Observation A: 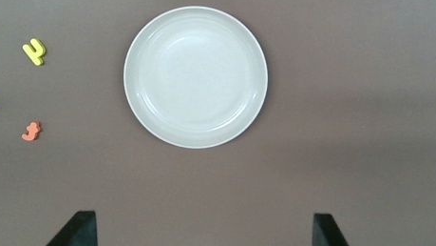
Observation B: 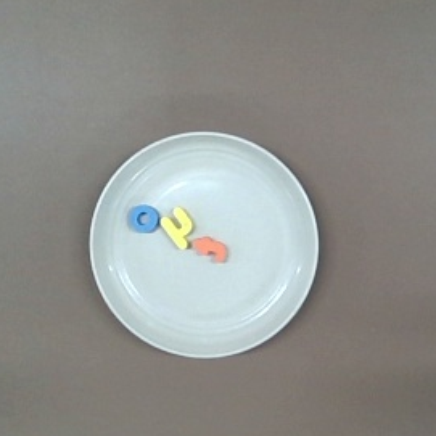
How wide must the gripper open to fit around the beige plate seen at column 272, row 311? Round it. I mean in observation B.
20 cm.
